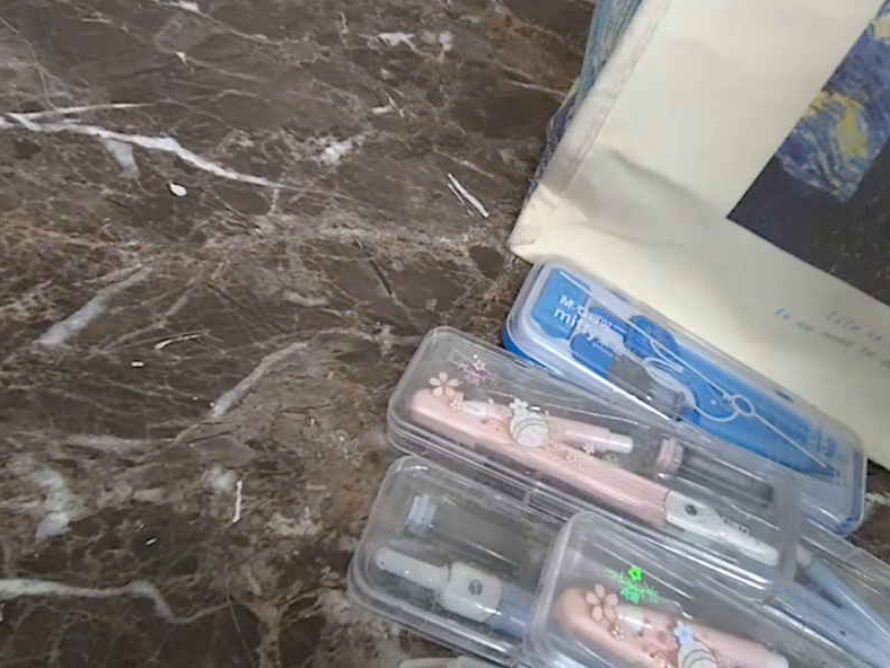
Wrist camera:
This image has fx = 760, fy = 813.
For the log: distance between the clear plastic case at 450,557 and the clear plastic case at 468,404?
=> 0.048m.
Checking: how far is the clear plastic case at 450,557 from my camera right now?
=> 0.232m.
